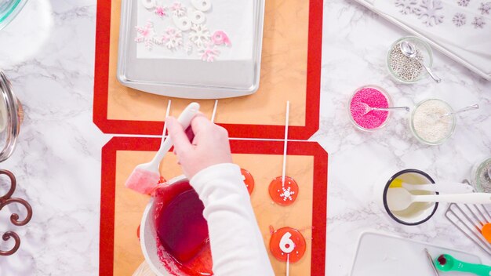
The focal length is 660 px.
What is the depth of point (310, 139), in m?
0.99
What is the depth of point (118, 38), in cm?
96.2
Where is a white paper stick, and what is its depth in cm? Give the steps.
Pixel: (285, 142)
Edge pixels: (282, 186), (288, 100)
Span in the image = √((288 − 282)² + (186 − 100)²) = 86 px
Real span ≈ 12.8 cm
Distance from the camera = focal length × real span ÷ span in the image = 660 × 12.8 ÷ 86 = 98.2 cm
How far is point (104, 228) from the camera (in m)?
0.96
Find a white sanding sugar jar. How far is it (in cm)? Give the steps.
Pixel: (432, 121)
Edge pixels: (430, 144), (434, 99)
Span in the image = √((434 − 430)² + (144 − 99)²) = 45 px
Real span ≈ 6.9 cm
Distance from the camera = focal length × real span ÷ span in the image = 660 × 6.9 ÷ 45 = 101.2 cm
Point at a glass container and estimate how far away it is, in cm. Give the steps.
Pixel: (423, 52)
Edge pixels: (394, 78), (426, 42)
Span in the image = √((426 − 394)² + (78 − 42)²) = 48 px
Real span ≈ 7.2 cm
Distance from the camera = focal length × real span ÷ span in the image = 660 × 7.2 ÷ 48 = 99.0 cm
